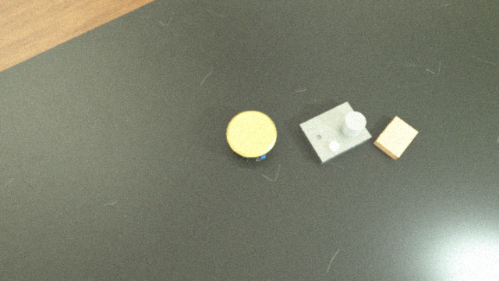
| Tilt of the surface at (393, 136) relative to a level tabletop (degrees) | 0° |
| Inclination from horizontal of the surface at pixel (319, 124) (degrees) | 0° |
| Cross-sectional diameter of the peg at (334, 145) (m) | 0.015 m |
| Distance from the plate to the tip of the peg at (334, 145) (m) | 0.007 m |
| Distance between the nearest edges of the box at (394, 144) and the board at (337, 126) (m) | 0.011 m |
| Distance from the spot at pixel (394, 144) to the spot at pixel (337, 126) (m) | 0.103 m |
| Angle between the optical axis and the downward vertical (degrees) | 21° |
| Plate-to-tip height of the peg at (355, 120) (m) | 0.027 m |
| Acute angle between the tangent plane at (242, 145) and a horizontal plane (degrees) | 0° |
